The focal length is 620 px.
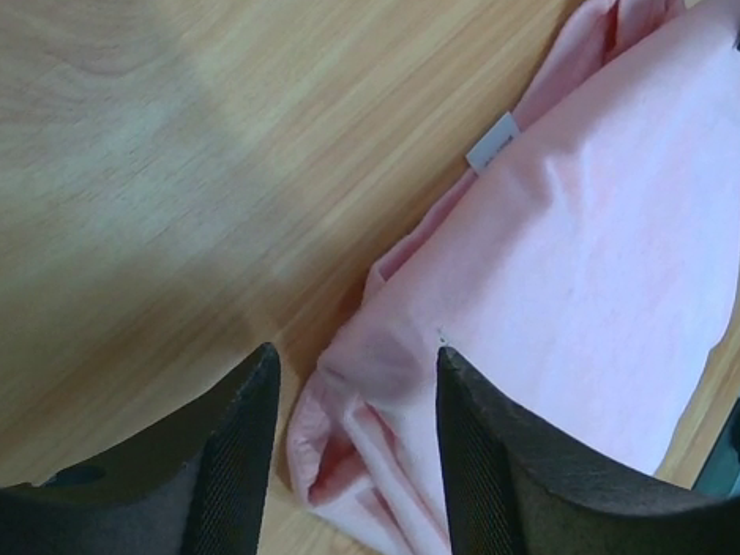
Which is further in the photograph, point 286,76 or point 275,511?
point 275,511

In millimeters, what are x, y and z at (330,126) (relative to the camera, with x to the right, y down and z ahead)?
(-10, -39, 160)

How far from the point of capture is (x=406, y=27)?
0.560 feet

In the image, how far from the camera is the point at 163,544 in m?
0.063

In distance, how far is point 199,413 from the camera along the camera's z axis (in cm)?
10.2

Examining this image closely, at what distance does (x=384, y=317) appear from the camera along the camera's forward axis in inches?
6.26

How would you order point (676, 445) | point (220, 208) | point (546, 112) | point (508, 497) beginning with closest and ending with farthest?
point (508, 497), point (220, 208), point (546, 112), point (676, 445)

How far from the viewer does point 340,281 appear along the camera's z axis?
0.574 feet

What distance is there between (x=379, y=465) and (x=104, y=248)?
0.303 feet

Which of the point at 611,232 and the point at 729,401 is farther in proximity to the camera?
the point at 729,401

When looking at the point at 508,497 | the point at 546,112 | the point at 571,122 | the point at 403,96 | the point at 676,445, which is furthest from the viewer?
the point at 676,445

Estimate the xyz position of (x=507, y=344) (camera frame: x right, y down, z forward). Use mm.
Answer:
(43, 21, 192)

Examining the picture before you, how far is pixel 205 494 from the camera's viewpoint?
0.260ft

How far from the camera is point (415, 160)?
7.32 inches

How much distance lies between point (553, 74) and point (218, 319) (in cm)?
15.0

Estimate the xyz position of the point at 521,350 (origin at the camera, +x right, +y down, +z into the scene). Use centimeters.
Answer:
(4.9, 2.4, 20.1)

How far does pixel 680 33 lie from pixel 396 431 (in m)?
0.175

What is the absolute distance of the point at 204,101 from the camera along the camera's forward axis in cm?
13.3

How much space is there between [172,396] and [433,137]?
106mm

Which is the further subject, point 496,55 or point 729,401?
point 729,401

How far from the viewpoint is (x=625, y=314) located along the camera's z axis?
25.6 centimetres

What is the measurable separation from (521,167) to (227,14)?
0.098 meters
